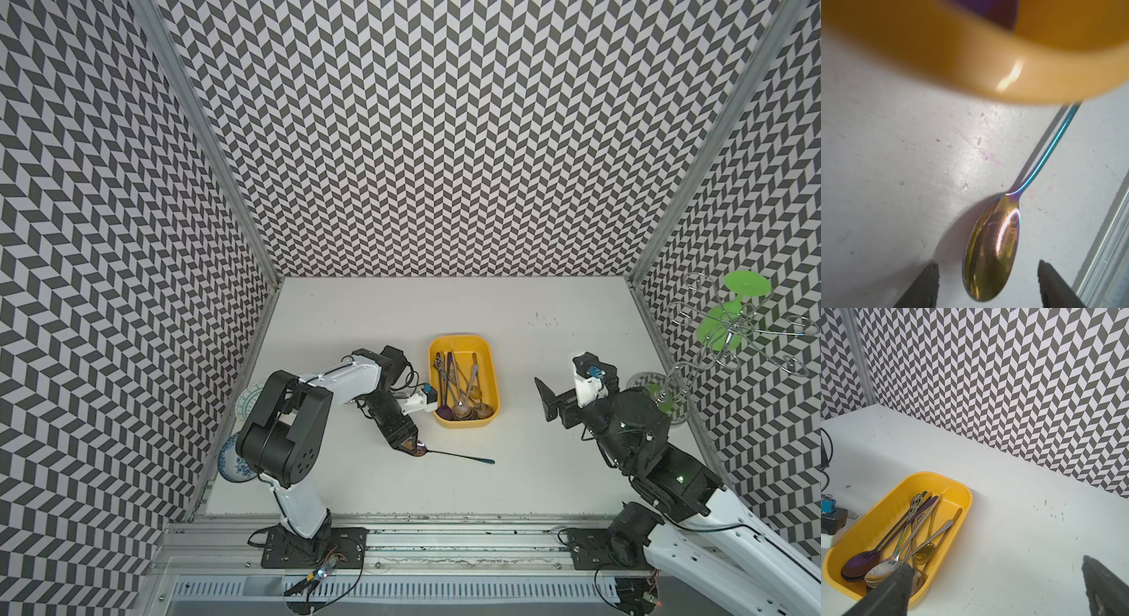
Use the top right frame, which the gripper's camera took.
- the spoon seen at x=994, y=241 offset from the gripper tips along pointing direction: 0.7 cm
- TCP correction for the spoon seen at x=994, y=241: 0.8 cm to the right, 1.1 cm up
